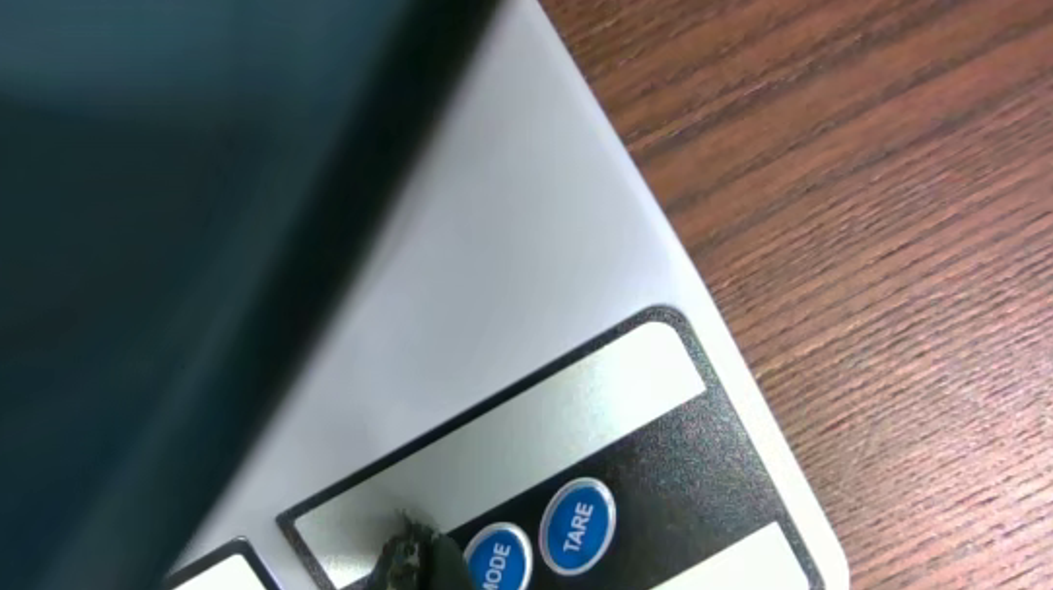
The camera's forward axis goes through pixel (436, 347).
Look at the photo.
Relative to the camera, what is the 3D location of the round blue button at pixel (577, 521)? Give three values in mm along the axes x forward, y right, z down.
Answer:
(97, 22, 27)
